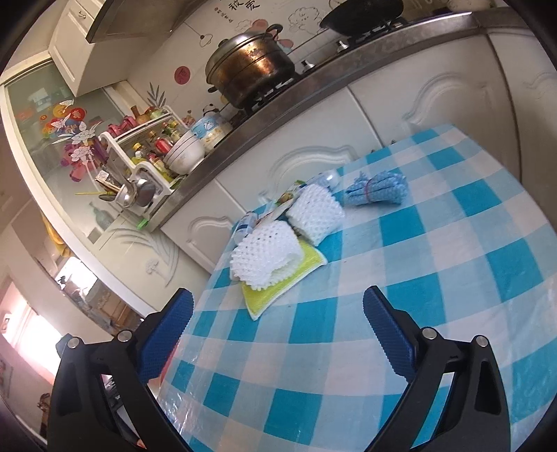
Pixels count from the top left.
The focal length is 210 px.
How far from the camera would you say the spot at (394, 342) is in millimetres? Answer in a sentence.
The camera's distance to the spot at (394, 342) comes out to 72 millimeters.
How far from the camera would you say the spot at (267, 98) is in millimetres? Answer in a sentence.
The camera's distance to the spot at (267, 98) comes out to 549 millimeters.
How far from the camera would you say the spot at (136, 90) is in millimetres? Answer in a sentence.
The camera's distance to the spot at (136, 90) comes out to 858 millimeters.
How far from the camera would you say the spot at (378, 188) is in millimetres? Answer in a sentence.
The camera's distance to the spot at (378, 188) comes out to 267 millimeters.
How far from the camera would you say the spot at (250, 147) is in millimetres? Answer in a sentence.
The camera's distance to the spot at (250, 147) comes out to 485 millimeters.
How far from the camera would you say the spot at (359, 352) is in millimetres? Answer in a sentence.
The camera's distance to the spot at (359, 352) comes out to 165 millimeters.
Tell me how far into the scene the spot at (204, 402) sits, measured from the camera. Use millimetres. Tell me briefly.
The camera depth at the spot at (204, 402) is 210 millimeters.
